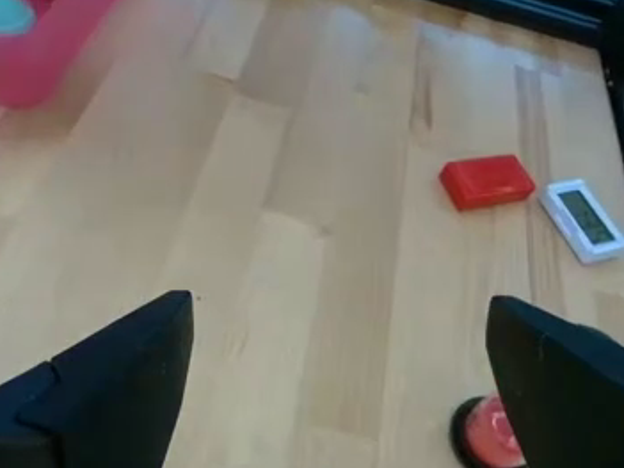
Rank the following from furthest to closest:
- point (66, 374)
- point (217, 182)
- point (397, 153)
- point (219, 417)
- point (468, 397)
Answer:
point (397, 153), point (217, 182), point (468, 397), point (219, 417), point (66, 374)

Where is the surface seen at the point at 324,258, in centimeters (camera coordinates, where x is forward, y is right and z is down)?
(37.2, 0.7, 1.6)

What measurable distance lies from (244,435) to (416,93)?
31.7 cm

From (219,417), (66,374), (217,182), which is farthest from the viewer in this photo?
(217,182)

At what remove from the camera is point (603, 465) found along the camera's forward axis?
7.6cm

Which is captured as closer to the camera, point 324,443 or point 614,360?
point 614,360

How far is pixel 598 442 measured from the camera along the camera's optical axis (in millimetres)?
76

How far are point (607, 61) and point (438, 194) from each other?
0.295 m

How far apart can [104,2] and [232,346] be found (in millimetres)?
302

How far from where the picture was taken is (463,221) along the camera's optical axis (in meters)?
0.418

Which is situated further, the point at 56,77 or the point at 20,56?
the point at 56,77

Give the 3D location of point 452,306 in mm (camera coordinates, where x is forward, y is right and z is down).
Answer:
(374, 89, 46)

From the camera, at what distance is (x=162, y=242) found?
351 millimetres

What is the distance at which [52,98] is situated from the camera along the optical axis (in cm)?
39.6

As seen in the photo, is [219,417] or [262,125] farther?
[262,125]

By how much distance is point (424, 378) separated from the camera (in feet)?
1.120

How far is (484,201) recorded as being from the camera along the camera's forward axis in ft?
1.381

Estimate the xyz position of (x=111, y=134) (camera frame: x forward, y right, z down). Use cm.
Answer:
(39.0, -14.0, -6.9)

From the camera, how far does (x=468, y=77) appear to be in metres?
0.516

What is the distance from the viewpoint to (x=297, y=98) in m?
0.451

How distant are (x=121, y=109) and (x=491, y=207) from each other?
0.279 metres

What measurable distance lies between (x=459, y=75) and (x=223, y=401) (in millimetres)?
357

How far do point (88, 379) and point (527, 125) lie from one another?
0.488 m
